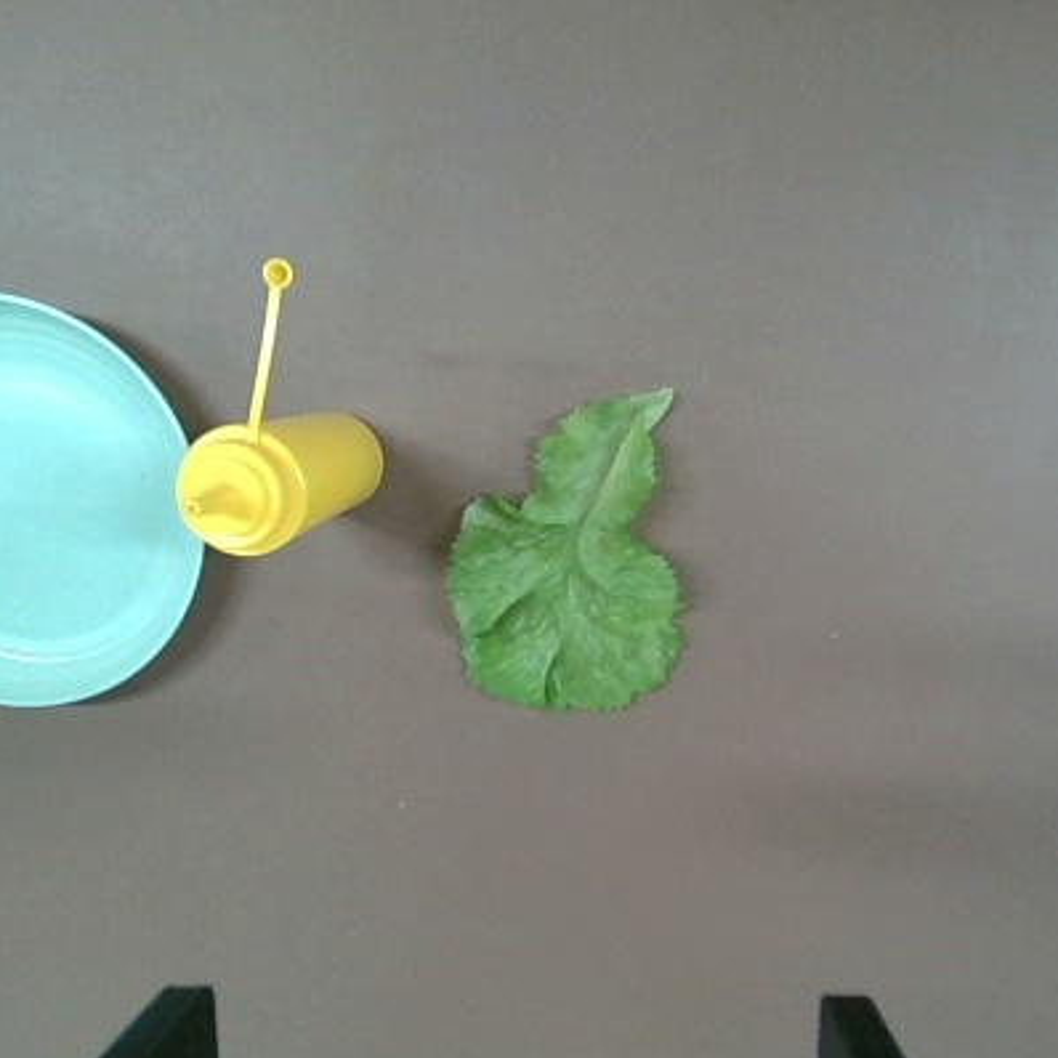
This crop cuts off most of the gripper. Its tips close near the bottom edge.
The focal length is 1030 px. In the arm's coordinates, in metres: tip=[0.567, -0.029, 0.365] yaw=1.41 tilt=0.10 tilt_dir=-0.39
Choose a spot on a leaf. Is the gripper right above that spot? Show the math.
Leaf: pixel (567, 604)
Where the gripper would land: (581, 608)
Error right in the picture ~ -0.007 m
Error up in the picture ~ 0.002 m
Picture right, in the arm's axes = (cos(yaw), sin(yaw)) = (cos(1.41), sin(1.41)) = (0.160, 0.987)
Picture up, in the arm's axes = (-sin(yaw), cos(yaw)) = (-0.987, 0.160)
Move = error right * picture right + error up * picture up = -0.007 * (0.160, 0.987) + 0.002 * (-0.987, 0.160) = (-0.003, -0.007) m
New position = tip + move = (0.567, -0.029) + (-0.003, -0.007) = (0.564, -0.036) m
Distance to move = sqrt((-0.003)**2 + (-0.007)**2) = 0.008 m
Lined up (within 0.02 m)? 0.008 < 0.02, so yes
